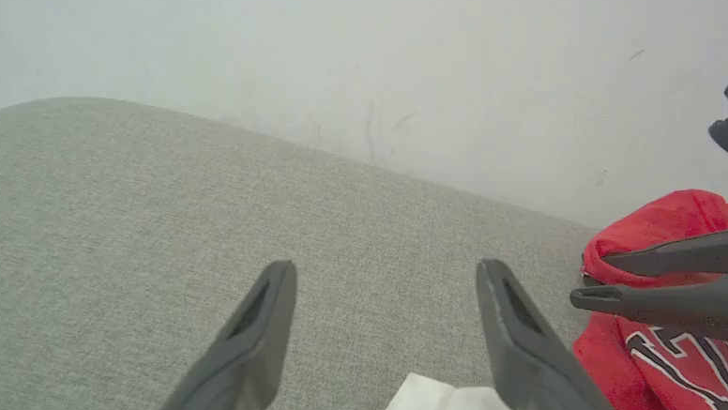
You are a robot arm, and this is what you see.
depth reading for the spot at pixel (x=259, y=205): 31 cm
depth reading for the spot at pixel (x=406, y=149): 54 cm
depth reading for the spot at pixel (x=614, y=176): 49 cm
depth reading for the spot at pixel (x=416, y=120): 52 cm
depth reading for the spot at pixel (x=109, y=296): 22 cm
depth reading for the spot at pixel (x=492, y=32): 45 cm
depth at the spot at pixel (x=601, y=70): 44 cm
